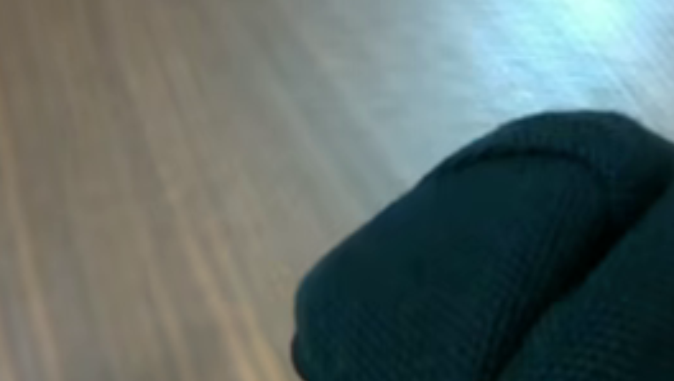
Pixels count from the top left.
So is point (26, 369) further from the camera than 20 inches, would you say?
no
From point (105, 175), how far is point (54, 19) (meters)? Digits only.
0.076
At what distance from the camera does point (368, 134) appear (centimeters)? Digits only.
27.3
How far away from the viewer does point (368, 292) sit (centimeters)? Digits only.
8.7
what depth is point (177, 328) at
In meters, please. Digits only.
0.288
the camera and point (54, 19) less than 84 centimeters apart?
yes
